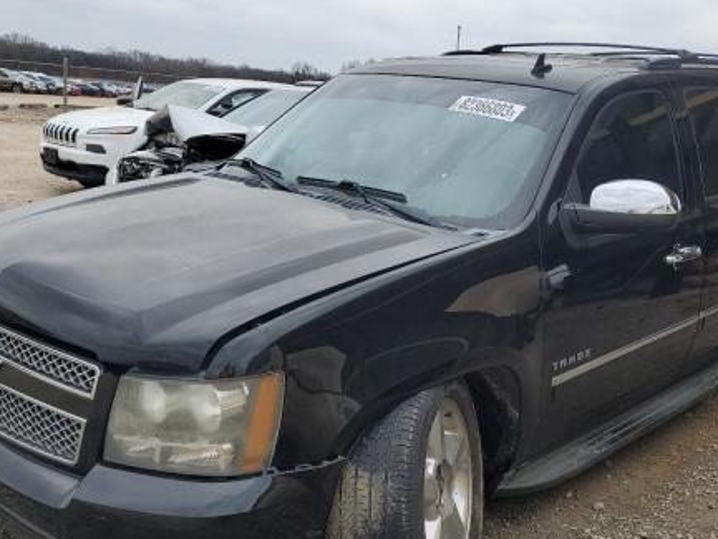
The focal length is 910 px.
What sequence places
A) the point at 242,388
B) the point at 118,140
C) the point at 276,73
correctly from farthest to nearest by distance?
1. the point at 276,73
2. the point at 118,140
3. the point at 242,388

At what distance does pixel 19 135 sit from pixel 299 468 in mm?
22555

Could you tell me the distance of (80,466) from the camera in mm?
2394

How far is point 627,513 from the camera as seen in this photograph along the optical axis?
3.77 meters

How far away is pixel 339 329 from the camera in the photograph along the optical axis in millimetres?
2449

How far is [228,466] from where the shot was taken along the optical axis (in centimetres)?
232

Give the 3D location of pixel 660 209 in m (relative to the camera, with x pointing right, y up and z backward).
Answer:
(1.10, 0.22, -3.26)

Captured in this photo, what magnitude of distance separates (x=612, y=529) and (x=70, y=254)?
2.34 metres

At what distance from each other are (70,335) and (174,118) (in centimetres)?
628

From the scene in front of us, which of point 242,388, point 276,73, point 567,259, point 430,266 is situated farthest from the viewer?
point 276,73

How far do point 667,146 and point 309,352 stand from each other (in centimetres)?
232

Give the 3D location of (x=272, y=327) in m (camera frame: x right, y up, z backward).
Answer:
(-0.22, -0.15, -2.35)

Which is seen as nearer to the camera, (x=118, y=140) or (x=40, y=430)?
(x=40, y=430)

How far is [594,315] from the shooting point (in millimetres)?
3408

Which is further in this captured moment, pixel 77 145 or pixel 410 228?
pixel 77 145

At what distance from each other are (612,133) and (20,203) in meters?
8.63

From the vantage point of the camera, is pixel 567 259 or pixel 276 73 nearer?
pixel 567 259

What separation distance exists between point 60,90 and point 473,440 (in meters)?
54.9

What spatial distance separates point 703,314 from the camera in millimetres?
4215

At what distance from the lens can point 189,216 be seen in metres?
3.20

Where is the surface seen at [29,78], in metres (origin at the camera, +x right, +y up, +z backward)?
(-18.03, 10.42, -51.81)

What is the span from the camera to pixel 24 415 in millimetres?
2546

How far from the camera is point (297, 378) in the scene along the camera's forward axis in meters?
2.37
